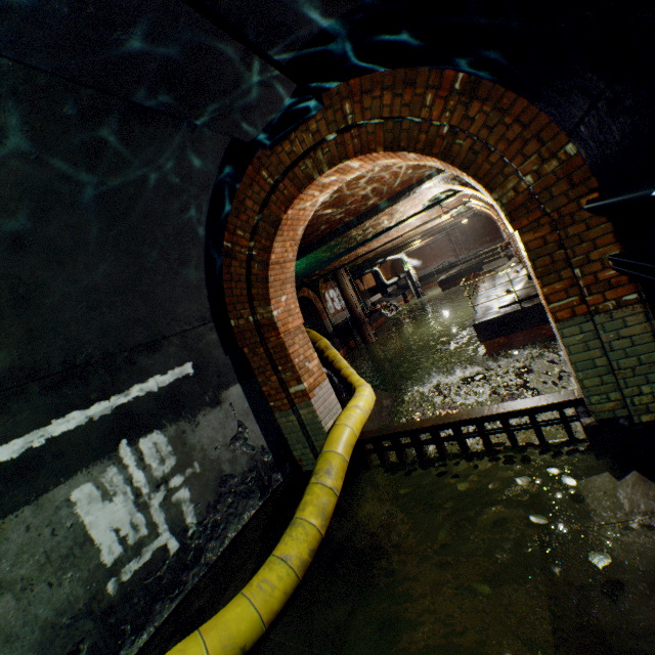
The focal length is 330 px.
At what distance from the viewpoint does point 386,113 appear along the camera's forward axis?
3297mm

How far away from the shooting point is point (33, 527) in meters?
2.59

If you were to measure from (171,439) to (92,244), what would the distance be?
2.19 meters

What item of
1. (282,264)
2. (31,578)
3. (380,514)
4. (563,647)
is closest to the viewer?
(563,647)

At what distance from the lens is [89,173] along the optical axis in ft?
8.95

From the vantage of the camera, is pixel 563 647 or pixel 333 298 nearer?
pixel 563 647

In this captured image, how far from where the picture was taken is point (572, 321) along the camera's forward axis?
127 inches

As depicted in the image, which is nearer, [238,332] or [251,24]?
[251,24]

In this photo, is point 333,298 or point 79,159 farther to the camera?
point 333,298

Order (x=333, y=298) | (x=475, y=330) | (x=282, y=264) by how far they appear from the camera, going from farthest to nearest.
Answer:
1. (x=333, y=298)
2. (x=475, y=330)
3. (x=282, y=264)

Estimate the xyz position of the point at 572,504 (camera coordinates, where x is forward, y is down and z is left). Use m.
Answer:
(3.06, 1.65, -2.29)

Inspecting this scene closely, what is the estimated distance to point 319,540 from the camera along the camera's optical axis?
3.61 metres

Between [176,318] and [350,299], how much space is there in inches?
764

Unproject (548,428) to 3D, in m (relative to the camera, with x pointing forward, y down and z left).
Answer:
(4.25, 1.31, -2.86)

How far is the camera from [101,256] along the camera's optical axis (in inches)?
125

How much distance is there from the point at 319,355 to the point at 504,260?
2191 cm

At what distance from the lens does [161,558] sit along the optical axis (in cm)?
325

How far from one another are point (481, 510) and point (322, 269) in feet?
57.0

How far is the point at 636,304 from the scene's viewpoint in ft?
9.35

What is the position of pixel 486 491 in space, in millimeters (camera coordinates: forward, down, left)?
(3871, 1942, -1881)

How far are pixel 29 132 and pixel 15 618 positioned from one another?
346 cm

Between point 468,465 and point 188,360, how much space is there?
3877 millimetres

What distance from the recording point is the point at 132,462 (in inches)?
130
